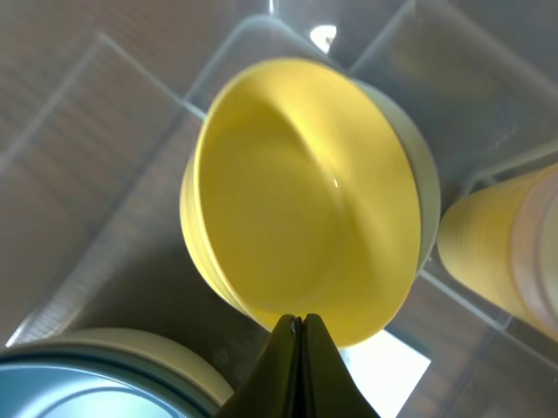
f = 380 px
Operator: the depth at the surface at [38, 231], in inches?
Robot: 8.9
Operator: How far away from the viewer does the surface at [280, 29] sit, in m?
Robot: 0.232
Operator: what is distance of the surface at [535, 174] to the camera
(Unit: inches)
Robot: 5.8
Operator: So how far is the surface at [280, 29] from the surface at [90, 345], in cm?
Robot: 19.8
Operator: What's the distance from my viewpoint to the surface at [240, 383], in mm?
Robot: 225
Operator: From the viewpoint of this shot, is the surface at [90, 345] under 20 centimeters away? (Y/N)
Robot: Y
